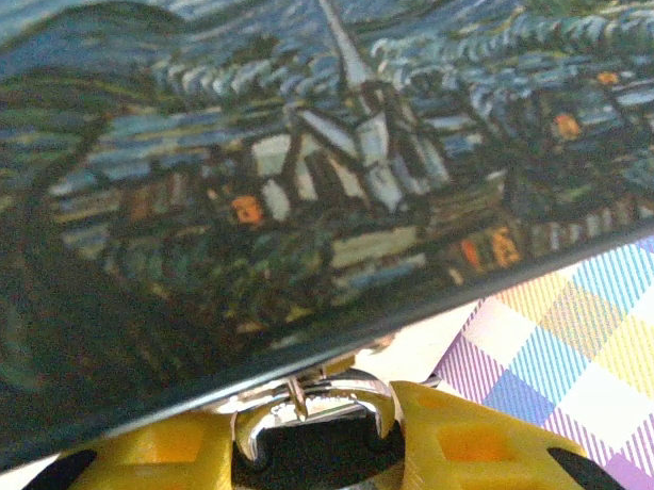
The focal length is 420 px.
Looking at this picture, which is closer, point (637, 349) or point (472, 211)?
point (472, 211)

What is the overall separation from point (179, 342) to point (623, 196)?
58 millimetres

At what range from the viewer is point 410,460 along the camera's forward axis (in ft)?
0.208

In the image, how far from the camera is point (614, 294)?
613mm

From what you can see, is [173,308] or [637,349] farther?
[637,349]

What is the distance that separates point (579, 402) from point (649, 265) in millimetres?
220

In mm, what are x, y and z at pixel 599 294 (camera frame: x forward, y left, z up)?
(624, -403, -73)

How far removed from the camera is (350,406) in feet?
0.233

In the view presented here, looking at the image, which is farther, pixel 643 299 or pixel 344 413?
pixel 643 299

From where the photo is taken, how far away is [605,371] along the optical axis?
0.608 meters

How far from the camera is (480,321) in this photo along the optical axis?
2.384 ft

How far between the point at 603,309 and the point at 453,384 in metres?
0.268

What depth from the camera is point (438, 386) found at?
2.481 ft

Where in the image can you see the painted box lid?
(301, 148)

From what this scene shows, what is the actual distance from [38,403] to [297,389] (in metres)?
0.034

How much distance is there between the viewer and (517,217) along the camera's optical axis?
0.053m

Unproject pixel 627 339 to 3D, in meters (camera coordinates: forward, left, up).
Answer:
(0.597, -0.426, -0.134)

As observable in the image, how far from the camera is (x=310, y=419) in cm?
7.1
